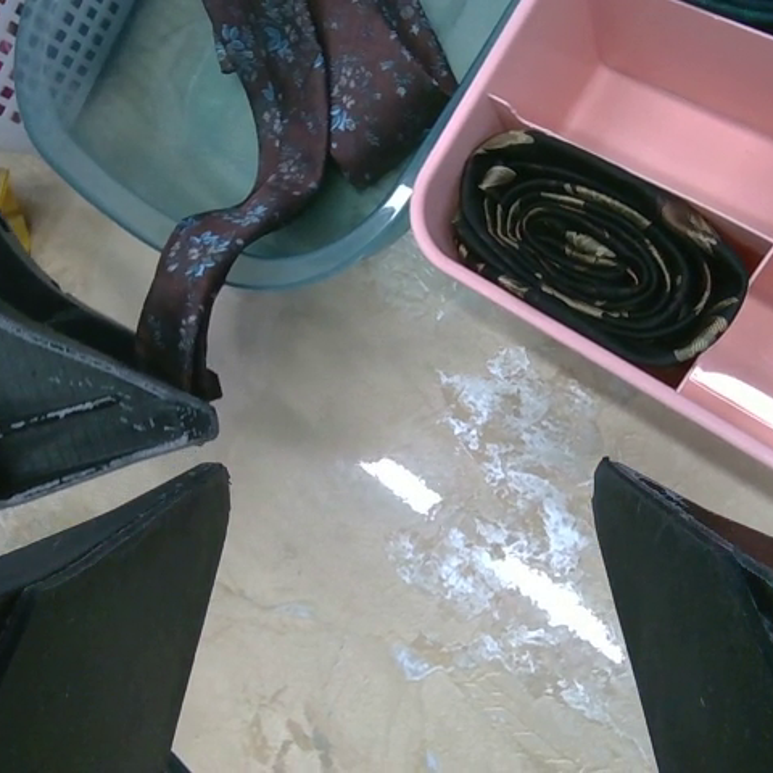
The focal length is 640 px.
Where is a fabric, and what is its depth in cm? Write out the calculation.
Position in the image: (606, 253)
Edges: (464, 175), (729, 321)
Size in the image = sqrt((729 - 464)**2 + (321 - 175)**2) = 303 px
Physical size ~ 11.1 cm
Distance = focal length * physical size / size in the image = 640 * 11.1 / 303 = 23.4 cm
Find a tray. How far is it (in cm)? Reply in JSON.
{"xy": [739, 119], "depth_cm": 26.6}
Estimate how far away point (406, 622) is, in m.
0.32
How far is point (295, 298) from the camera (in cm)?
34.6
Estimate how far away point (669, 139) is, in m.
0.28
